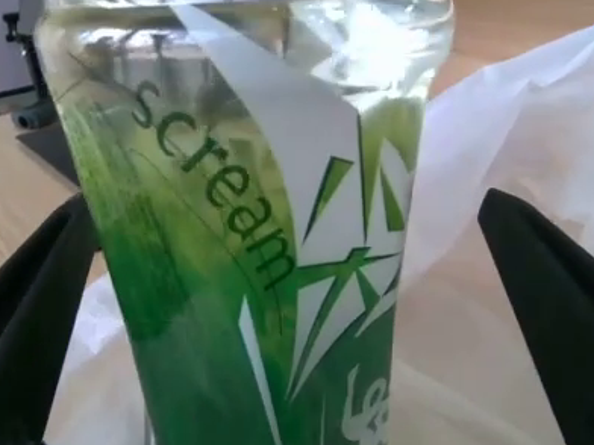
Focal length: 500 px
> How far off is the point at [21, 354] from whoever took this picture? Reply in plain English.
Depth: 3.0 in.
> Is the point at [488, 77] set back farther from the camera than the point at [540, 5]? Yes or no?
no
> Measure the straight-line distance from the point at [540, 5] to the point at [591, 79]. Reply in plain English.
approx 5.5 in
> How far is the point at [534, 230] from where the picture was taken? Reply in plain English.
The point at [534, 230] sits about 4.4 in away.
> If you stretched a string from the point at [525, 217] straight to the point at [21, 354], how long would it be? Reply in plain English.
About 4.1 in, straight-line.
> the point at [525, 217] further from lens than the point at [591, 79]
Yes or no?
no
> How far off is the point at [488, 77] from the point at [534, 230]? Reply in plain English.
Roughly 5.0 in.
